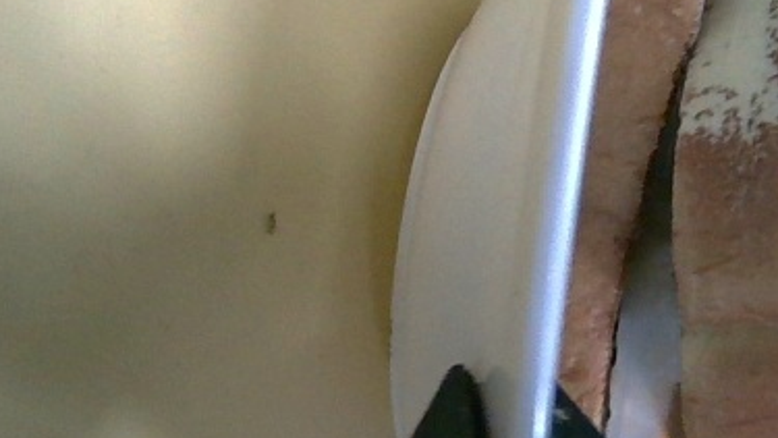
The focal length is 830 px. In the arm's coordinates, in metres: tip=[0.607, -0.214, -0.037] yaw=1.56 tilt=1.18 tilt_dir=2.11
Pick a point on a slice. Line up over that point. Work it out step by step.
Slice: at (776, 96)
Going straight down, the gripper lands at: (237, 366)
Offset right in the picture ≈ 0.015 m
Offset up in the picture ≈ 0.038 m
Picture right, in the arm's axes = (cos(yaw), sin(yaw)) = (cos(1.56), sin(1.56)) = (0.011, 1.000)
Picture up, in the arm's axes = (-sin(yaw), cos(yaw)) = (-1.000, 0.011)
Move = offset right * picture right + offset up * picture up = 0.015 * (0.011, 1.000) + 0.038 * (-1.000, 0.011) = (-0.038, 0.015) m
Target = tip + move = (0.607, -0.214) + (-0.038, 0.015) = (0.569, -0.199) m
Length of the move = sqrt((-0.038)^2 + 0.015^2) = 0.041 m
Lined up to begin with (within 0.02 m)? 0.041 >= 0.02, so no
